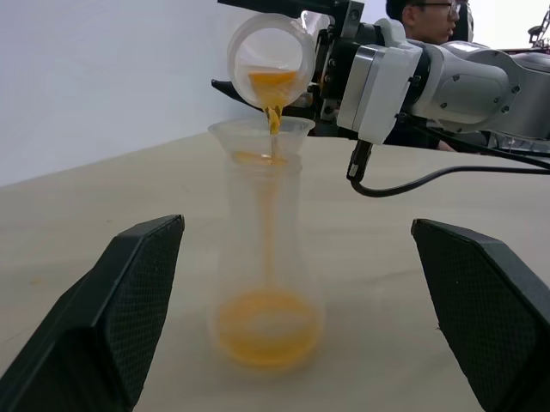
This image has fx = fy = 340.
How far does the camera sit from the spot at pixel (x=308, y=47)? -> Estimated at 19.5 cm.
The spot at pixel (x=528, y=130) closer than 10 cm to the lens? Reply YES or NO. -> NO
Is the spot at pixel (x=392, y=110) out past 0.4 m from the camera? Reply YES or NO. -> NO
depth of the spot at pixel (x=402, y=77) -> The camera is 17.7 cm from the spot at pixel (x=402, y=77).
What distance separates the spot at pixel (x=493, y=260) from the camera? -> 6.9 cm.
